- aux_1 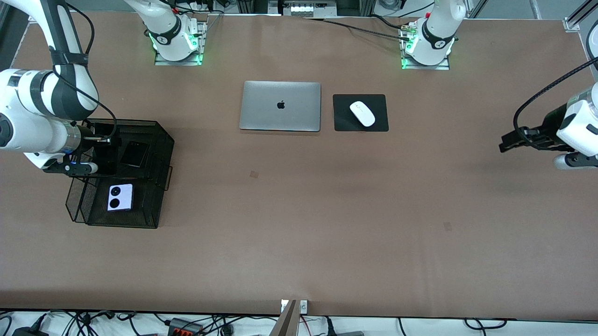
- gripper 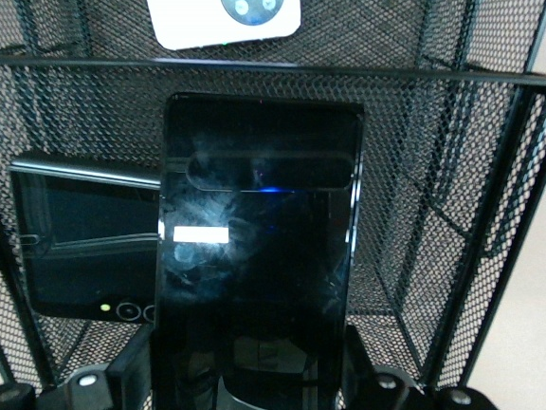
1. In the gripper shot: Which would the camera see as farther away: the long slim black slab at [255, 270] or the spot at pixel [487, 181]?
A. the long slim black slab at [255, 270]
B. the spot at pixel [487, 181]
B
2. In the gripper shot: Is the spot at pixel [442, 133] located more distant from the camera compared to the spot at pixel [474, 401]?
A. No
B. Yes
B
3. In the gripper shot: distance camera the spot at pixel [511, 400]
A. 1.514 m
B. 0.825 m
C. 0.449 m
C
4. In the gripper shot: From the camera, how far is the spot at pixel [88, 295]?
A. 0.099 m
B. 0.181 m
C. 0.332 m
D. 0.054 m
B
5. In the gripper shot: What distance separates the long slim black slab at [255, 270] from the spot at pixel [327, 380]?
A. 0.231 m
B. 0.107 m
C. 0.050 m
C
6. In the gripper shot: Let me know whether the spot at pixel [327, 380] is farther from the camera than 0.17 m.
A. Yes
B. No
B
